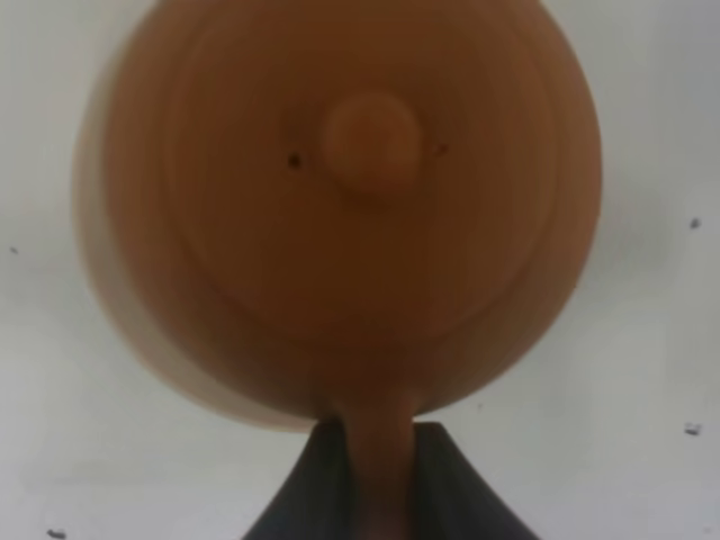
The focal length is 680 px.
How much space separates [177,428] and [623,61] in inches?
5.34

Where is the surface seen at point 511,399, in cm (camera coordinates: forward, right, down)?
(17.6, 3.9, 3.4)

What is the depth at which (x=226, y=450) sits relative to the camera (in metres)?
0.168

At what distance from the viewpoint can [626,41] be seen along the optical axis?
0.158 meters

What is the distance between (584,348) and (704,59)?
7.5cm

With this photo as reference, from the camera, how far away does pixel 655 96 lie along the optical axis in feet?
0.530

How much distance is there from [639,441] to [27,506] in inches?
6.16

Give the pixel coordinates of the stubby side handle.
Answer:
(381, 451)

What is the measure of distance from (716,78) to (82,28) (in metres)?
0.142

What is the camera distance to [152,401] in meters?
0.164

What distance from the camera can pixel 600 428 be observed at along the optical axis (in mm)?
183

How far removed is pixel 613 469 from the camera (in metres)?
0.185

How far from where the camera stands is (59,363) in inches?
6.31

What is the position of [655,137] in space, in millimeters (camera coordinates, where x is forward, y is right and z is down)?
(164, 70, -30)

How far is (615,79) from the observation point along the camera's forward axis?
0.160 metres
